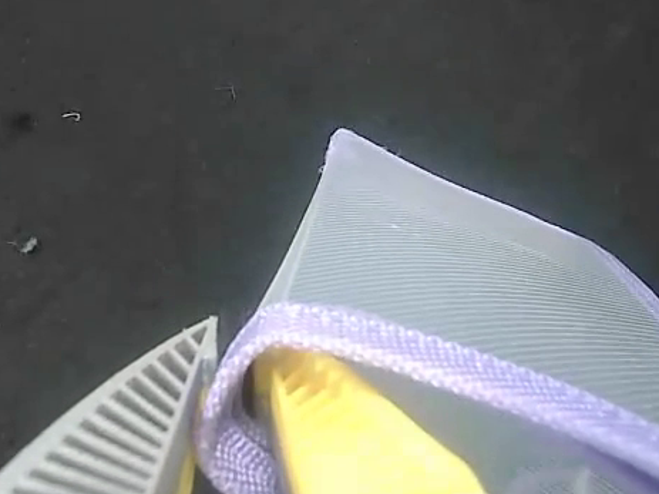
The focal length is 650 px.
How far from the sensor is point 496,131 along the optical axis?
29.9cm

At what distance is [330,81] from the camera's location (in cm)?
29.8

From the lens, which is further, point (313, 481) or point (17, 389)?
point (17, 389)

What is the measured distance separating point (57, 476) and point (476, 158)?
0.245 meters

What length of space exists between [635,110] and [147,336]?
9.61 inches

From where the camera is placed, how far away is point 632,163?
0.302 m

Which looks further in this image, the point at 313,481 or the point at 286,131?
the point at 286,131

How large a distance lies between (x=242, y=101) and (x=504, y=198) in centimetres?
12.7

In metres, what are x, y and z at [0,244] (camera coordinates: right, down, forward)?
(-0.147, -0.001, 0.284)

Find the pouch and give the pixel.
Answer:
(468, 299)

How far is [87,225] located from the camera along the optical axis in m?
0.287

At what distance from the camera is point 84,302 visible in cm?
28.5

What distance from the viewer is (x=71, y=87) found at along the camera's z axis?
0.956ft

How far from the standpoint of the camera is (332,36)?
0.983 ft

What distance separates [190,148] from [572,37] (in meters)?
0.185

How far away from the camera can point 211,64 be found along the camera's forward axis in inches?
11.65

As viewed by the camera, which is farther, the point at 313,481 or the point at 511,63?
the point at 511,63

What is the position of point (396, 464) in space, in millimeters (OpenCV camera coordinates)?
(9, 30, 92)
